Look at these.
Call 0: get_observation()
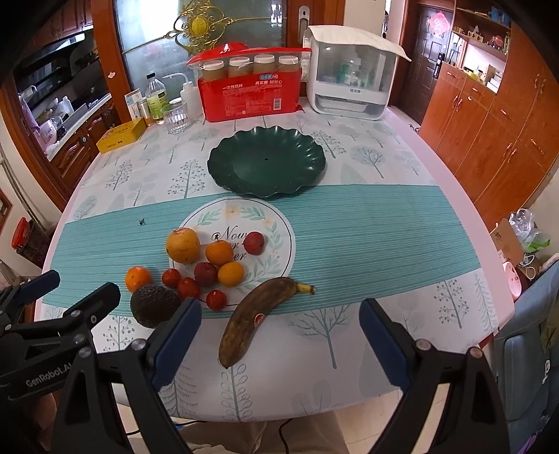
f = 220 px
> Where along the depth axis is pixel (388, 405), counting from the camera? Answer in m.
0.198 metres
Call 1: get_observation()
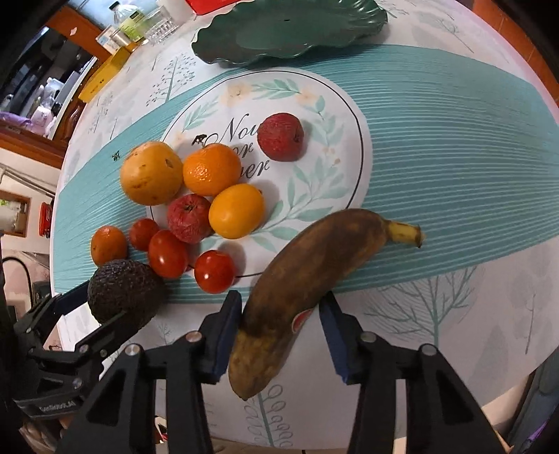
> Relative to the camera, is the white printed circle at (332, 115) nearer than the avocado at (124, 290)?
Nope
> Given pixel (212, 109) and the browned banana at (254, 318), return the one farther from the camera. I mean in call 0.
Pixel (212, 109)
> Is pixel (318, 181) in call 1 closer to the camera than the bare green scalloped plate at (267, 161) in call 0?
Yep
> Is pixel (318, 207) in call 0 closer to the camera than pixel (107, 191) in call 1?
Nope
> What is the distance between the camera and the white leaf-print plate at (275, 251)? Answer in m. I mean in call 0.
0.324 metres
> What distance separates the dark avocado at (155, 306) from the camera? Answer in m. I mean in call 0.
0.223 metres
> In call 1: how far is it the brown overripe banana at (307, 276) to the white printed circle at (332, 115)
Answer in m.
0.122 metres
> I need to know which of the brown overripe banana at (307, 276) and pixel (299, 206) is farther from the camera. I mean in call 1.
Pixel (299, 206)
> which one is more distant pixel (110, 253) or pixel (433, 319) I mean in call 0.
Pixel (110, 253)
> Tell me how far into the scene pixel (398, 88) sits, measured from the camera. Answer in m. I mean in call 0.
2.315 metres
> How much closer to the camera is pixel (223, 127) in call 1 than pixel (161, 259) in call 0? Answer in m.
0.151 metres
